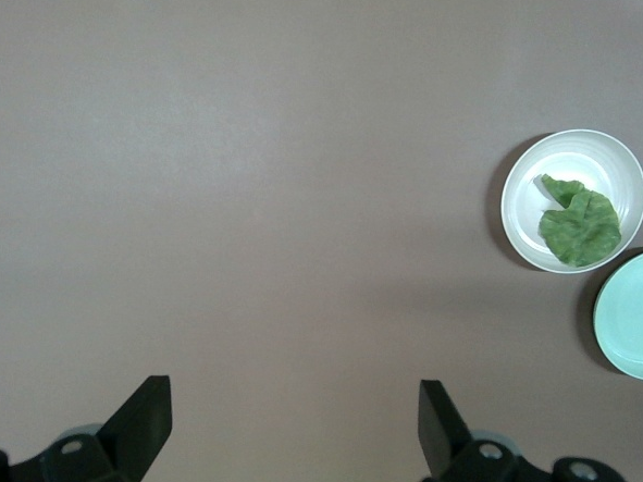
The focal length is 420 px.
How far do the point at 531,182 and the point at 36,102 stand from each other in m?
0.700

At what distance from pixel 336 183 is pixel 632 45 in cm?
43.8

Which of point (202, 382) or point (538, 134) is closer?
point (538, 134)

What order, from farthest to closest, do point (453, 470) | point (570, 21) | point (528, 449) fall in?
point (528, 449)
point (570, 21)
point (453, 470)

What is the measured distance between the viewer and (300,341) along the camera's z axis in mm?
631

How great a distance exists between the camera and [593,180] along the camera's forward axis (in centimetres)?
58.1

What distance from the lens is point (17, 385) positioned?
0.648 metres

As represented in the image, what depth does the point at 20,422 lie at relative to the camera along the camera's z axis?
658mm

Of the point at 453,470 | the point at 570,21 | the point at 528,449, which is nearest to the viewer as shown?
the point at 453,470

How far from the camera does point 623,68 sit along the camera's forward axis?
0.567m

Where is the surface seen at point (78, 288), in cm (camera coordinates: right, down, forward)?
(-36.1, 7.1, 62.5)

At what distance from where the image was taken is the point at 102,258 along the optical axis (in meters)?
0.617

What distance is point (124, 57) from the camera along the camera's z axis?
57.4 cm

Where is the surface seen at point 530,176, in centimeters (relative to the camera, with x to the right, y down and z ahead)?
(29.0, -8.9, 58.2)

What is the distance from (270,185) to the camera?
23.55 inches

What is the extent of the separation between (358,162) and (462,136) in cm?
14.9

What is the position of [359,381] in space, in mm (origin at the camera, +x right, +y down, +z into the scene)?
(58, 213, 639)

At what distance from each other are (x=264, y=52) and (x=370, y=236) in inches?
11.50

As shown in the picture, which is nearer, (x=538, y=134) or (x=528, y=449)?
(x=538, y=134)

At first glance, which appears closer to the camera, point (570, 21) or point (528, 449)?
point (570, 21)

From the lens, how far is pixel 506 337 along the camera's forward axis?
62.7 centimetres

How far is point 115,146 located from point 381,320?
45.6 centimetres

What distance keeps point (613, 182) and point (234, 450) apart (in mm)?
685
